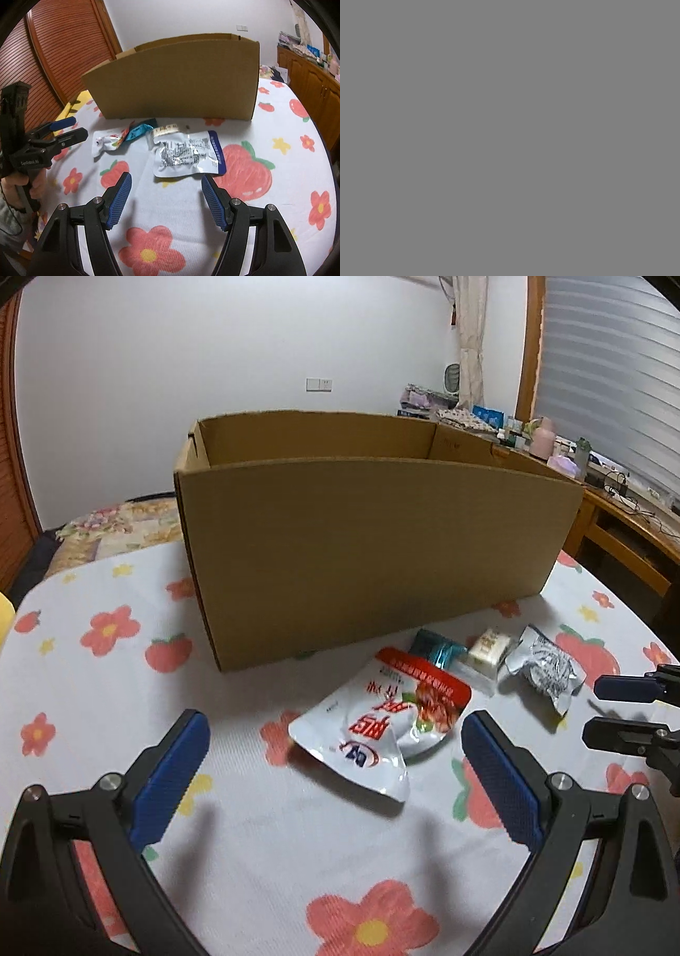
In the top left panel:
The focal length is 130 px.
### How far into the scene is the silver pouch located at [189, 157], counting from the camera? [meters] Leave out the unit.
0.144

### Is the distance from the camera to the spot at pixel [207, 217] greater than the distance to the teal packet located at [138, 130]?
no

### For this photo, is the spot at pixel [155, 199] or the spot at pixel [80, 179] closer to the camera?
spot at pixel [155, 199]

